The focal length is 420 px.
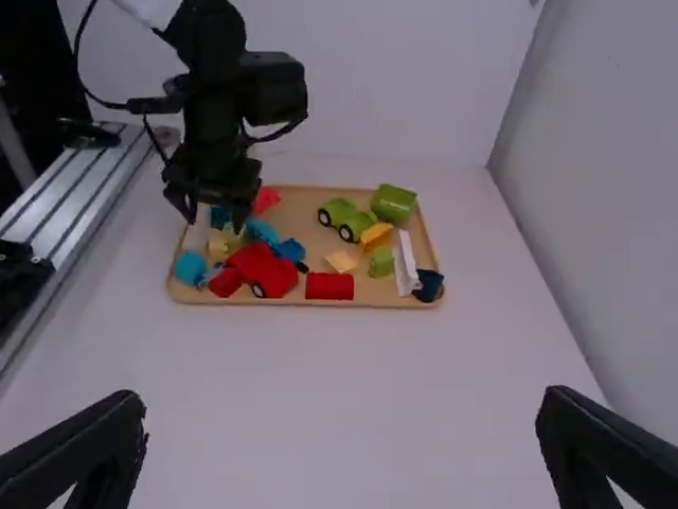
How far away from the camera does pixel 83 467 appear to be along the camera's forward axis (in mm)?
73

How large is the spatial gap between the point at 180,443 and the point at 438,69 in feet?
2.299

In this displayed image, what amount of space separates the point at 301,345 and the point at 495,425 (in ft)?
0.779

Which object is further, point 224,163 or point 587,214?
point 587,214

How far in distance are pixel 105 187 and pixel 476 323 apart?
23.37 inches

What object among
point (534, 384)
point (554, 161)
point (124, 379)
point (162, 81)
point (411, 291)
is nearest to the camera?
point (124, 379)

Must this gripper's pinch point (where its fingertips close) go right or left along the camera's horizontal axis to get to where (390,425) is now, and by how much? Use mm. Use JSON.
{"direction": "right", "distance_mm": 53}

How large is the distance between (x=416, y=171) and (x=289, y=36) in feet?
1.116

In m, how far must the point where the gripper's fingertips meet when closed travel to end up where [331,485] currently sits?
0.350

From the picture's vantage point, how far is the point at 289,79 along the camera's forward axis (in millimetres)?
427

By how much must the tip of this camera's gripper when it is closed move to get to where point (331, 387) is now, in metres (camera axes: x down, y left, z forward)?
(0.110, 0.011, 0.374)

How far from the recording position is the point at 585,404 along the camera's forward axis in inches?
3.13

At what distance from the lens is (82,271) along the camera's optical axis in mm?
557

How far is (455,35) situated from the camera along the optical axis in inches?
27.62

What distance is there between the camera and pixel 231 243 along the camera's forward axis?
0.603 metres

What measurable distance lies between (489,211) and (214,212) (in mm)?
482

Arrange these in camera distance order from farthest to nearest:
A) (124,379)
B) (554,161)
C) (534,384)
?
(554,161) → (534,384) → (124,379)

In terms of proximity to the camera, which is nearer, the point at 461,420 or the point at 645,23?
the point at 461,420

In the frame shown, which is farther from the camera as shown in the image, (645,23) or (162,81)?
(162,81)

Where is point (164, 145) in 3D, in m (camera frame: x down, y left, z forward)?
(-0.222, 0.344, 0.809)

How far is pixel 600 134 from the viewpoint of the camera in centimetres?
56.7

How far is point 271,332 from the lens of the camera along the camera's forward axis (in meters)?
0.516

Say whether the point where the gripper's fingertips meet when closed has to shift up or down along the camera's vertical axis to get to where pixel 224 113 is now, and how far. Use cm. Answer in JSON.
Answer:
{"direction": "up", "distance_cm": 17.9}

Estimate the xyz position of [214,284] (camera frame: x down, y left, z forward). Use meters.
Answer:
(0.032, 0.162, 0.534)

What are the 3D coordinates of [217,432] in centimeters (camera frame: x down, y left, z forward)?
(17.5, 12.5, 42.0)

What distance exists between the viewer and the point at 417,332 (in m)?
0.538
